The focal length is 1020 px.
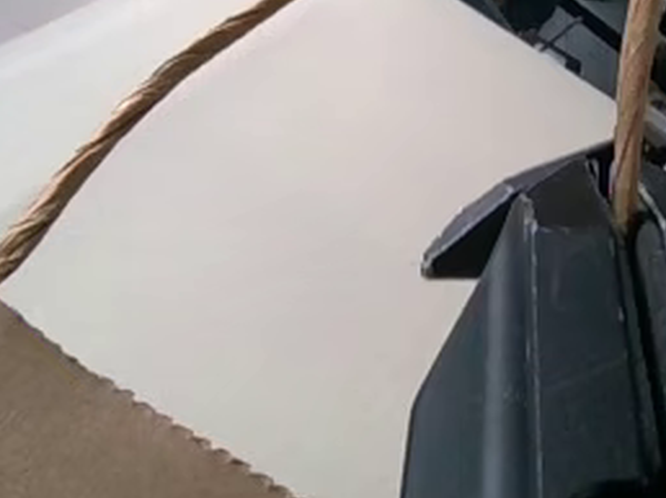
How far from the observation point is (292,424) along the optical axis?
13.20 inches

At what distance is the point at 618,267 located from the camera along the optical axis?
2.85 inches

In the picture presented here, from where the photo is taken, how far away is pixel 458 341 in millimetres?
71

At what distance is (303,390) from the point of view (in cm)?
34.8

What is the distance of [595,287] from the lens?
7.0 centimetres

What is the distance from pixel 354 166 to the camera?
458mm

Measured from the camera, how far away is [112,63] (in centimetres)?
43.8

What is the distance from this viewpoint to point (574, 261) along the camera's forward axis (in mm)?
72

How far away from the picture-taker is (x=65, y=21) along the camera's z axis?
17.47 inches
